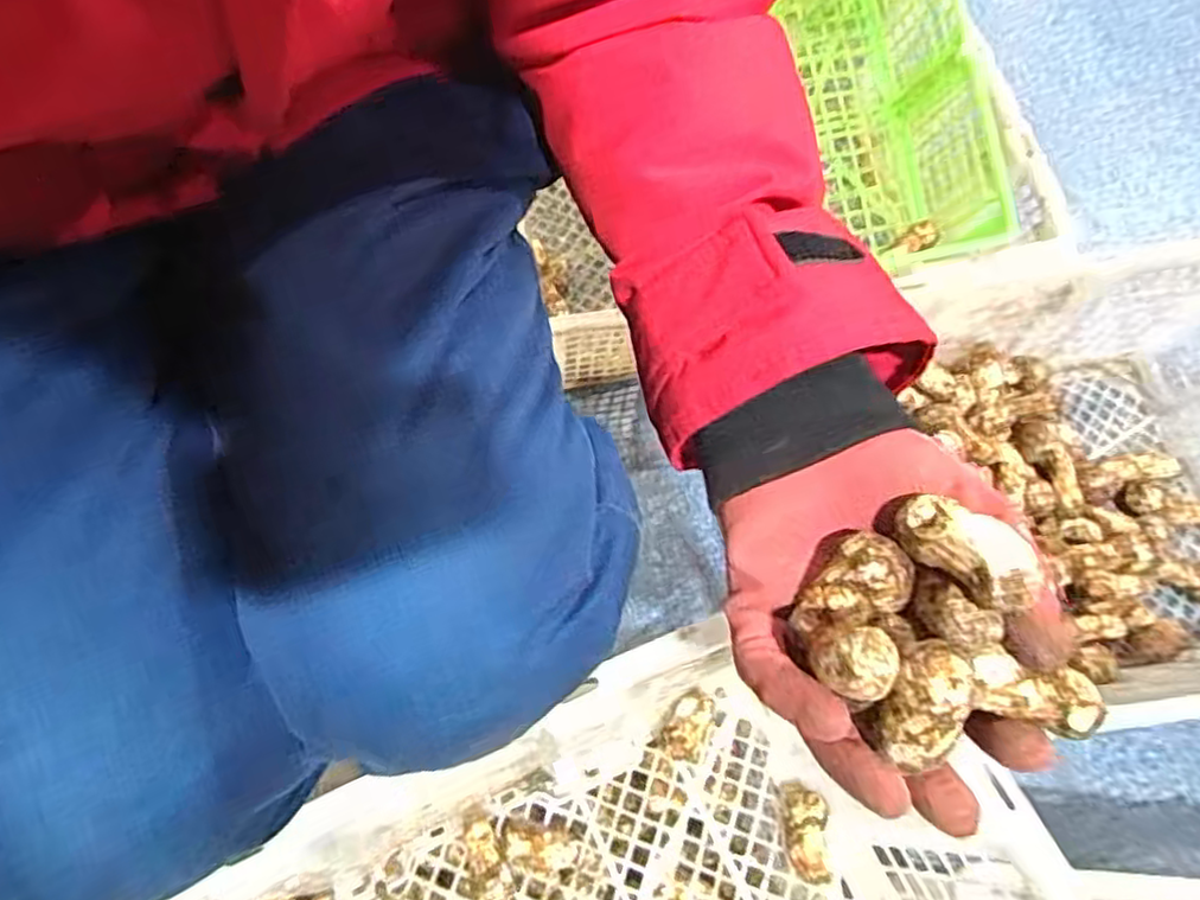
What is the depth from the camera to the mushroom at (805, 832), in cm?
46.8
